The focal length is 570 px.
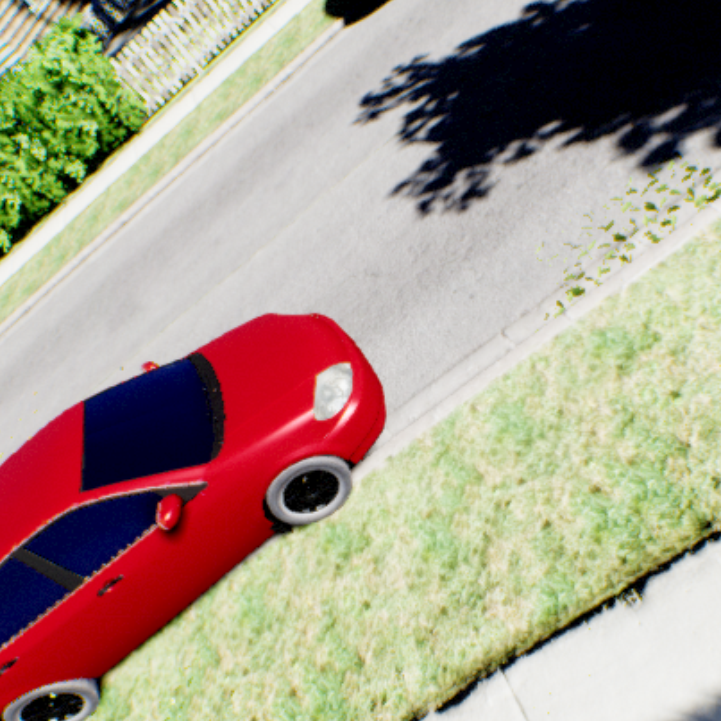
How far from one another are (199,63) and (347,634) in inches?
590

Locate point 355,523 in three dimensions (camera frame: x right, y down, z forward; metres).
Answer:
(-0.04, 1.36, 4.64)

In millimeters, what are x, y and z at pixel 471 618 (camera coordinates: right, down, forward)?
(747, 1739, 3630)

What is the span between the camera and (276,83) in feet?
37.5

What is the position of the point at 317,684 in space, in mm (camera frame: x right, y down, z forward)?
(-318, 2384, 3997)

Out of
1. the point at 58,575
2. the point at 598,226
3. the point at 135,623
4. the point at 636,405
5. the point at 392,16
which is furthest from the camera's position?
the point at 392,16

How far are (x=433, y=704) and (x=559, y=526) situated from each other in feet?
4.66

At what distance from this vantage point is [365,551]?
442 cm

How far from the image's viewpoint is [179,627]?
5101 mm

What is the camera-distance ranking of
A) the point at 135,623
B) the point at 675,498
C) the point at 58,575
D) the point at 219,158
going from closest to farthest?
the point at 675,498
the point at 58,575
the point at 135,623
the point at 219,158

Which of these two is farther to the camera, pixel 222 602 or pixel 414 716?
pixel 222 602

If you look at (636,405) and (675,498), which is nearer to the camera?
(675,498)

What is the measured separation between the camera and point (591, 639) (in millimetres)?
3150

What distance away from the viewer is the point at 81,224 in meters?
13.3

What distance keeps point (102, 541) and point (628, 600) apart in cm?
373

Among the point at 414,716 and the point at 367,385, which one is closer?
the point at 414,716

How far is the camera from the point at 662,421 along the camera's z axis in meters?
3.66

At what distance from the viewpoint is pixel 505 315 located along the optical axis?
5.14 m

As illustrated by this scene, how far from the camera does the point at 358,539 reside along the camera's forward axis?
14.9ft

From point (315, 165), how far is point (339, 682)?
7.12 m

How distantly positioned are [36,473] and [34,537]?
0.61 m

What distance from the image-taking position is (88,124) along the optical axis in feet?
47.2

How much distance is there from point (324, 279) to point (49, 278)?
317 inches
